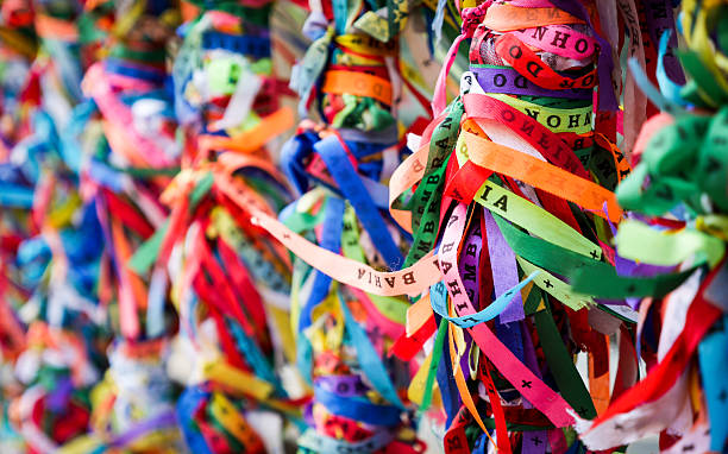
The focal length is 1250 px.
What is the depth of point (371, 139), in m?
0.646
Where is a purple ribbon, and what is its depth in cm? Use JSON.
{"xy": [520, 84], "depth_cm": 52.7}
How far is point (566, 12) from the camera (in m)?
0.521
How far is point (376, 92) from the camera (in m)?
0.645
